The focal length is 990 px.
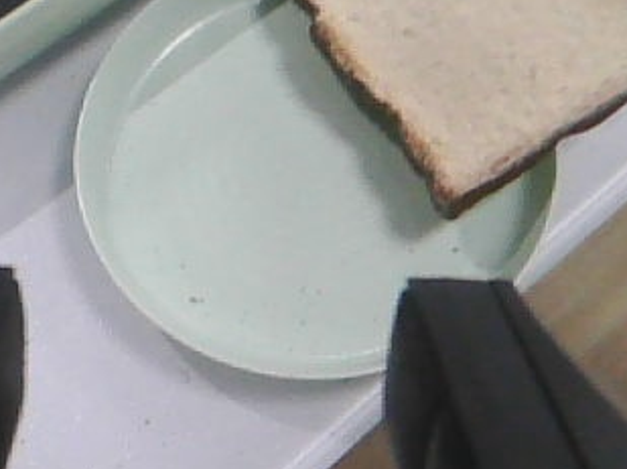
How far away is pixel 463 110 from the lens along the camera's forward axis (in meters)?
0.374

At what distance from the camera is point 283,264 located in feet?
1.265

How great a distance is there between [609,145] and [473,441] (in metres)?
0.347

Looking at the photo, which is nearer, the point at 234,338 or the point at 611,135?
the point at 234,338

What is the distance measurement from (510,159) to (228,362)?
0.124 metres

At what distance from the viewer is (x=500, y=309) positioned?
109 mm

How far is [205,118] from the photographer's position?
0.409 meters

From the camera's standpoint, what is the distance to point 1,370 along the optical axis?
103mm

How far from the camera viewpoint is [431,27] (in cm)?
38.8

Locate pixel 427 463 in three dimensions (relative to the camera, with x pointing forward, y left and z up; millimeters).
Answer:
(102, -11, -22)

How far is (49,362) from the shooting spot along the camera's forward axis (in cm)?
37.5

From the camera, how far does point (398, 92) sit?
14.85 inches

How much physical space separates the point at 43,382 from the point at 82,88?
0.413ft

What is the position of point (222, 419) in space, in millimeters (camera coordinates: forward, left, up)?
(369, 33, -66)

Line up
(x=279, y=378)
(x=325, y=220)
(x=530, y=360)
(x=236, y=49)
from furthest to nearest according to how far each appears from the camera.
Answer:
(x=236, y=49) > (x=325, y=220) > (x=279, y=378) > (x=530, y=360)

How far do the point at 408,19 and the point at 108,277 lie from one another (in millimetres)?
155

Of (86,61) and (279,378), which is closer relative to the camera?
(279,378)

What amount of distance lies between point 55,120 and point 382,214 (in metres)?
0.143

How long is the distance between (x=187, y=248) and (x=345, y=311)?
65mm

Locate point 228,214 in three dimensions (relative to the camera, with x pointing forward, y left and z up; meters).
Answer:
(0.393, 0.034, 0.008)

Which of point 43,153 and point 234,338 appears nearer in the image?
point 234,338

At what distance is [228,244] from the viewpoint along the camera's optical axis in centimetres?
38.8

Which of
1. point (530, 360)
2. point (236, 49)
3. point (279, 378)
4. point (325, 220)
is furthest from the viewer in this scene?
point (236, 49)
